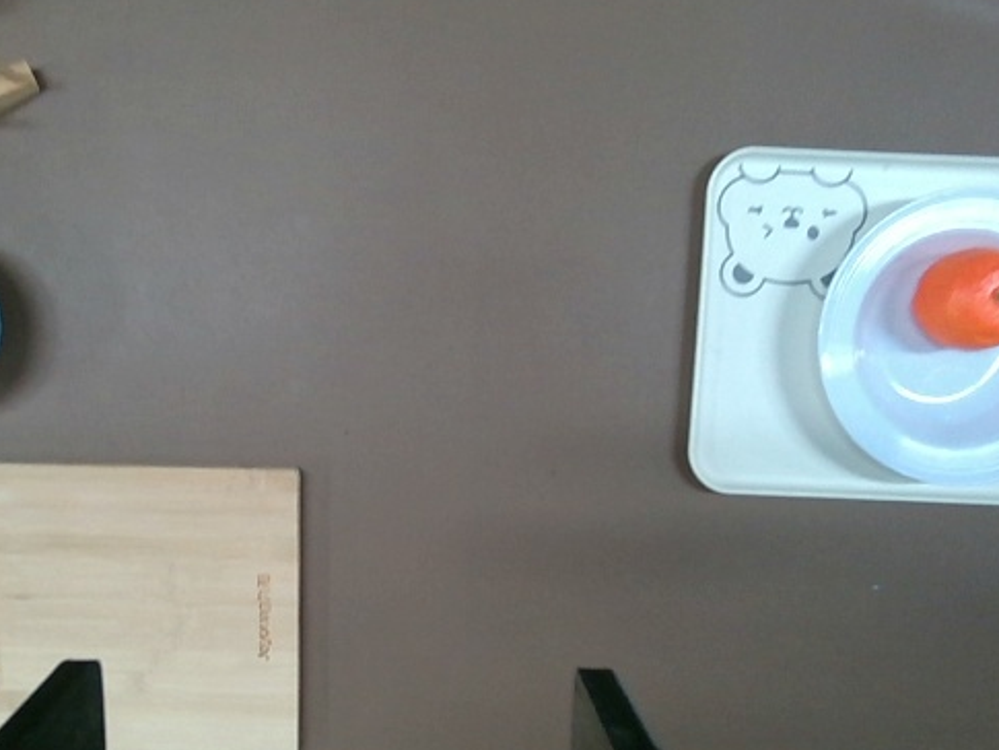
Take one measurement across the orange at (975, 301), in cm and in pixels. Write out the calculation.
Physical size ≈ 7.0 cm
Endpoints: (975, 250), (975, 347)
Size in pixels = 347 - 250 = 97 px
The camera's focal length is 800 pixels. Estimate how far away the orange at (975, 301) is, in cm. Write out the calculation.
Depth = focal length * physical size / size in pixels = 800 * 7.0 / 97 = 57.7 cm
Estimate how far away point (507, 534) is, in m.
0.639
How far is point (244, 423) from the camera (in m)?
0.636
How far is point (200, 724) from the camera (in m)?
0.644
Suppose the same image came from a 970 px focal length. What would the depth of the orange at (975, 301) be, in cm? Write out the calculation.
Depth = focal length * physical size / size in pixels = 970 * 7.0 / 97 = 70.0 cm
